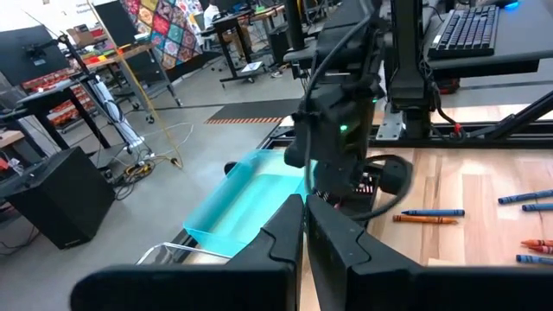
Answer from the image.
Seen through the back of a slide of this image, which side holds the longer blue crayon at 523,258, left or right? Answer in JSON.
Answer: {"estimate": "left"}
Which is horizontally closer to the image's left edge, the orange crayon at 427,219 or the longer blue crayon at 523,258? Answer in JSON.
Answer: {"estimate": "the orange crayon"}
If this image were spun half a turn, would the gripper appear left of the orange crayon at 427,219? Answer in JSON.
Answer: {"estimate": "no"}
